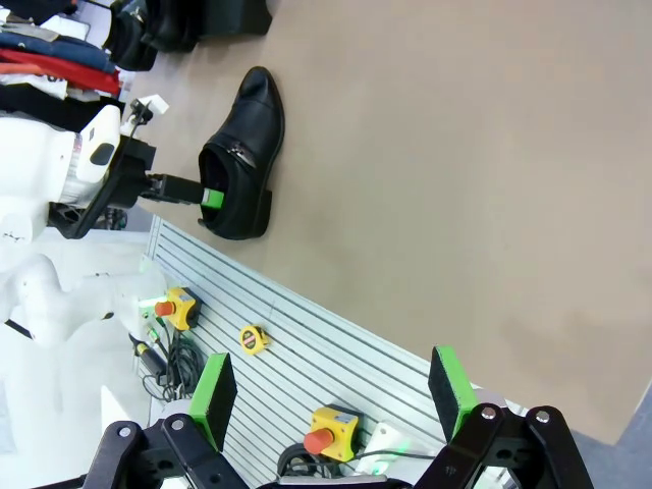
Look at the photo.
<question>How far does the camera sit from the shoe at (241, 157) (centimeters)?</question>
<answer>48.9 centimeters</answer>
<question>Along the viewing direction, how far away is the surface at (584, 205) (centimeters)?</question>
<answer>30.7 centimeters</answer>
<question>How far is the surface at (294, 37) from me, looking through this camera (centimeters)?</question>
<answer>52.5 centimeters</answer>
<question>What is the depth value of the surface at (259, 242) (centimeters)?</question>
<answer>55.7 centimeters</answer>
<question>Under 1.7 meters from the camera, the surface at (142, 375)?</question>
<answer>Yes</answer>
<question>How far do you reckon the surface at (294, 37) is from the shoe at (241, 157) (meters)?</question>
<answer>0.228 meters</answer>
